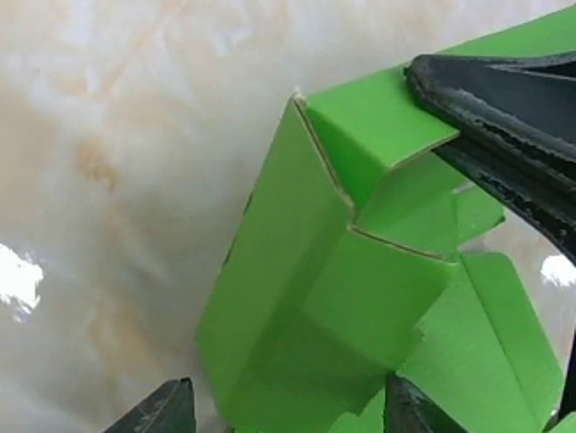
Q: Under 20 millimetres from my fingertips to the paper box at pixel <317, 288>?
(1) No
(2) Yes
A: (1) No
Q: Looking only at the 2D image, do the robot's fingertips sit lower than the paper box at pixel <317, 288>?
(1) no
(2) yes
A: (2) yes
